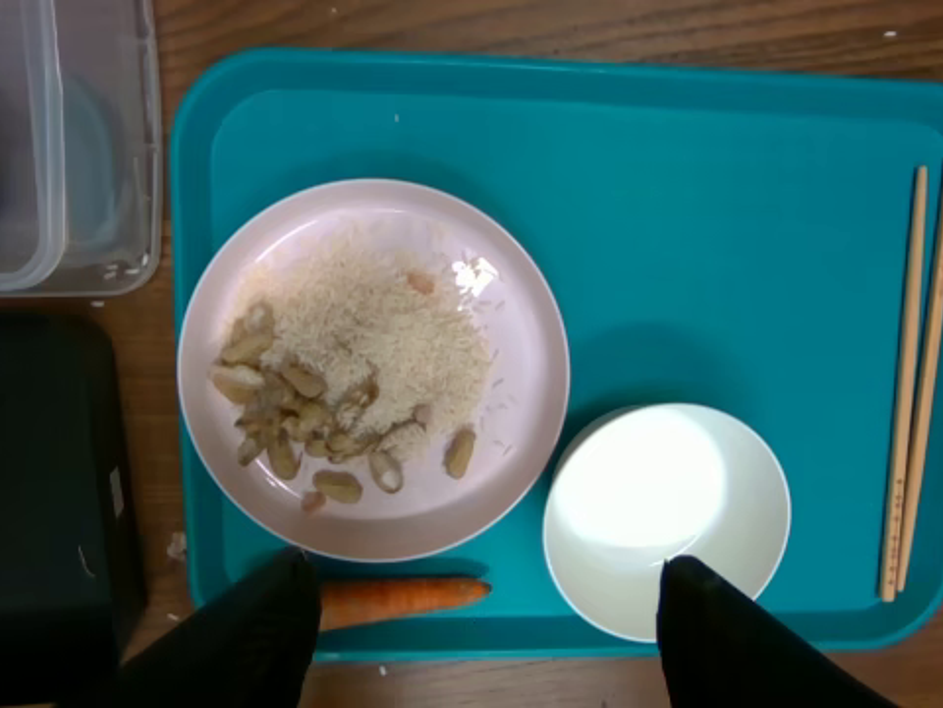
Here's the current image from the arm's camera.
Input: Do we move right or left to line up with the chopstick at (910, 317)?
Output: My answer: right.
Input: How far does the hand need to go straight ahead to be even with the round white plate at (395, 215) (millimetres)?
Output: Something like 235 mm.
Input: Is the round white plate at (395, 215) left or right of the robot hand?
Output: Left, as far as I can tell.
Input: The chopstick at (910, 317) — how far ahead of the fingertips along the approach axis (millimetres)?
Output: 243 mm more.
